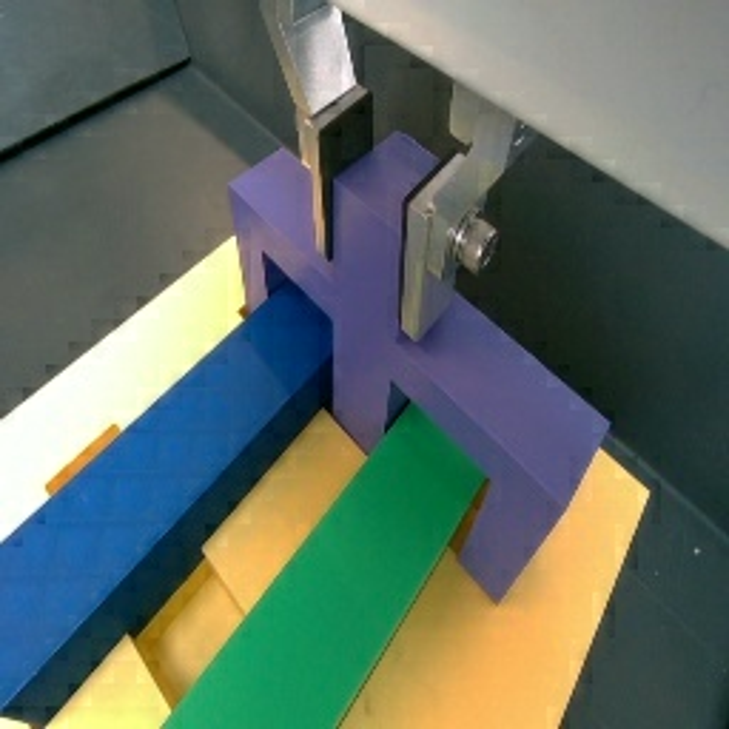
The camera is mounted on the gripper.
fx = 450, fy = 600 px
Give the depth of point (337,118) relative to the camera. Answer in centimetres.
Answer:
12.8 cm.
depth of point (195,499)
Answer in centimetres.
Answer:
15.8 cm.
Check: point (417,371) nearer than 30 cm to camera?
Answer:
Yes.
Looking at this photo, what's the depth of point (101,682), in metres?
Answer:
0.153 m.
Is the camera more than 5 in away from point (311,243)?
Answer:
Yes.
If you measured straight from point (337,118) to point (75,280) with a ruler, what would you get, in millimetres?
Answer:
256 mm.
